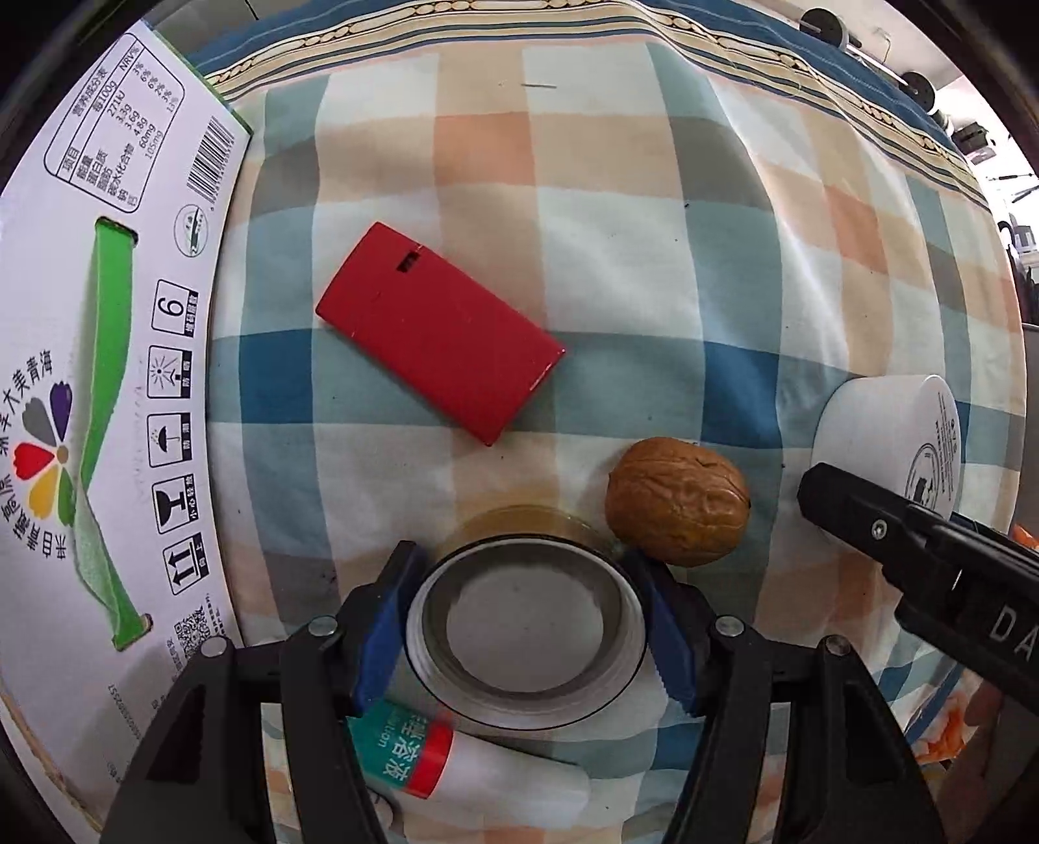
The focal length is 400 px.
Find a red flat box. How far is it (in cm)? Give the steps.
Pixel: (438, 350)
Edges: (401, 380), (473, 280)
Size in pixels = sqrt((473 - 401)^2 + (380 - 280)^2) = 123 px
Physical size ≈ 3.2 cm
Depth = focal length * physical size / size in pixels = 400 * 3.2 / 123 = 10.4 cm
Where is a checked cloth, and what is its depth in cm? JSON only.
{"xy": [617, 215], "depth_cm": 9.5}
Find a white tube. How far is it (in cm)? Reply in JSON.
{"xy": [468, 765], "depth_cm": 10.1}
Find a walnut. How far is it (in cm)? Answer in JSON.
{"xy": [675, 500], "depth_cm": 8.7}
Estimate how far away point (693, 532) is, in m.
0.086
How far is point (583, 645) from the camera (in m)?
0.093
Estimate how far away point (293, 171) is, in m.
0.095
